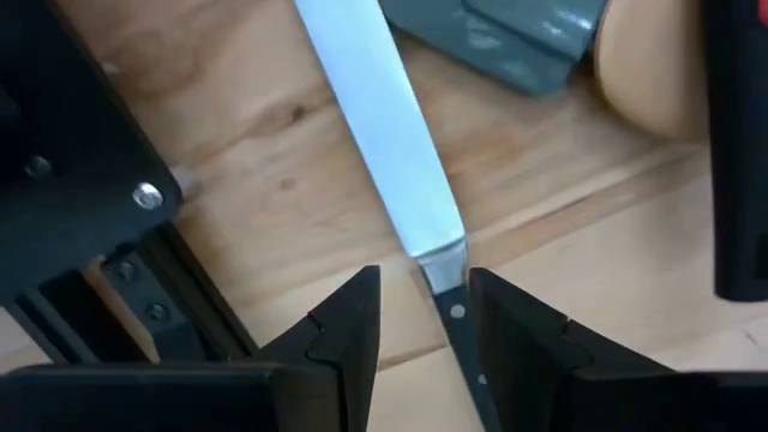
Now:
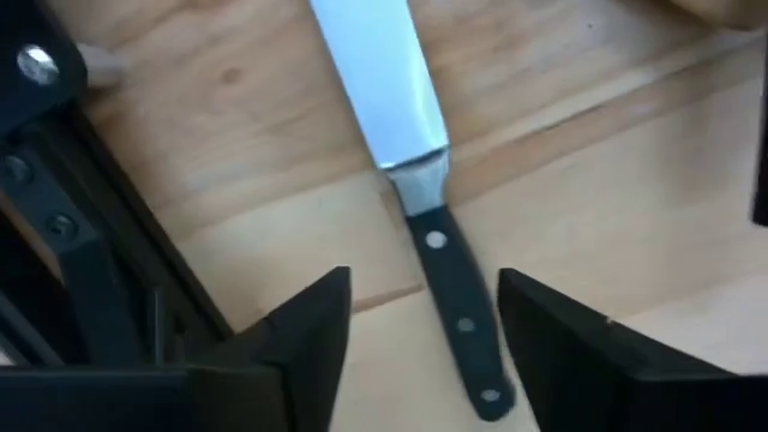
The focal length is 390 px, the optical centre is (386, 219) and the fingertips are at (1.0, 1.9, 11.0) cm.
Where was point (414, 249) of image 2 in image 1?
[438, 315]
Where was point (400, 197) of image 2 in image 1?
[427, 278]
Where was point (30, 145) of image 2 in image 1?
[136, 252]
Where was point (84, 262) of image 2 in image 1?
[175, 340]
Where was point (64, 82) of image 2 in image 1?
[165, 205]
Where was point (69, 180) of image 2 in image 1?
[163, 277]
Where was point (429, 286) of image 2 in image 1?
[451, 345]
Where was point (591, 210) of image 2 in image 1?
[586, 279]
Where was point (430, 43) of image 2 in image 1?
[447, 155]
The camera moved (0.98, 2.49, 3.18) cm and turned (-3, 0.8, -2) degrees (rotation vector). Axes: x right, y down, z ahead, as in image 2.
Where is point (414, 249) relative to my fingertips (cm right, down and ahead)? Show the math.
Match in image 1: (438, 315)
Lens distortion: small
Without the rotation = (438, 315) rotated by (3, -0.8, 2) degrees = (429, 295)
Shift in y = 295 - 249 = 46 px
Pixels from centre = 295 - 219 = 76 px
Depth = (focal length × move down - pixels from centre × move ahead) / shift = (390 × 2.49 - 76 × 3.18) / 46 = (971.1 - 241.68) / 46 = 729.42 / 46 = 15.9 cm
Right of the camera = (x - centre x) × depth / focal length = (414 - 386) × 15.9 / 390 = 1.1 cm
Down from the camera = (y - centre y) × depth / focal length = (249 - 219) × 15.9 / 390 = 1.2 cm
Offset = (right, down, depth) - fingertips = (1.1, 1.2, 15.9) - (1.0, 1.9, 11.0) = (0.1, -0.7, 4.9) cm
Between the fingers? no
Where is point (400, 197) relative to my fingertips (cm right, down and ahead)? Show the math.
Match in image 1: (427, 278)
Lens distortion: small
Without the rotation = (427, 278) rotated by (3, -0.8, 2) degrees = (420, 258)
Shift in y = 258 - 197 = 61 px
Pixels from centre = 258 - 219 = 39 px
Depth = (focal length × move down - pixels from centre × move ahead) / shift = (390 × 2.49 - 39 × 3.18) / 61 = (971.1 - 124.02) / 61 = 847.08 / 61 = 13.9 cm
Right of the camera = (x - centre x) × depth / focal length = (400 - 386) × 13.9 / 390 = 0.5 cm
Down from the camera = (y - centre y) × depth / focal length = (197 - 219) × 13.9 / 390 = -0.8 cm
Offset = (right, down, depth) - fingertips = (0.5, -0.8, 13.9) - (1.0, 1.9, 11.0) = (-0.5, -2.7, 2.9) cm
Between the fingers? no
